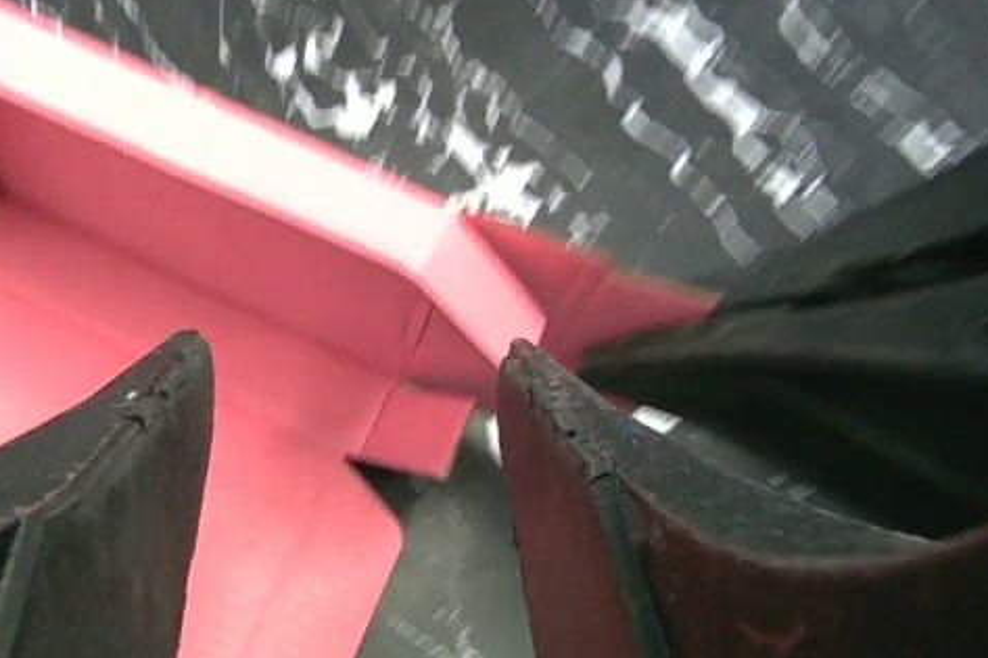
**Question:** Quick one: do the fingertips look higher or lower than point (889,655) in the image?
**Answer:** higher

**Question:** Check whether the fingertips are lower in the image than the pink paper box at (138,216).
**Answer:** yes

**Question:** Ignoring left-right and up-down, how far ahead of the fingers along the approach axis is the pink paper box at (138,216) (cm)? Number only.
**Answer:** 6.1

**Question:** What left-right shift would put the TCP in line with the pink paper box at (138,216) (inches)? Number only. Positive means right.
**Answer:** -2.0

